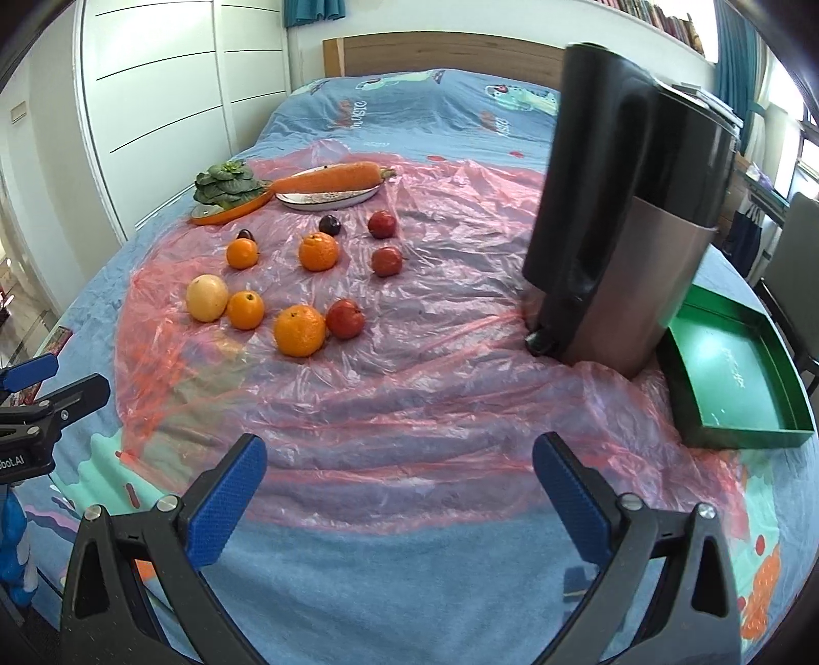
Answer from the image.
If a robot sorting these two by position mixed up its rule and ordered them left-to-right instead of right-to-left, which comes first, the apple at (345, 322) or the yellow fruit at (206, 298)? the yellow fruit
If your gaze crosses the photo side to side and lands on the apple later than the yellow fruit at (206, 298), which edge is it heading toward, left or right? right
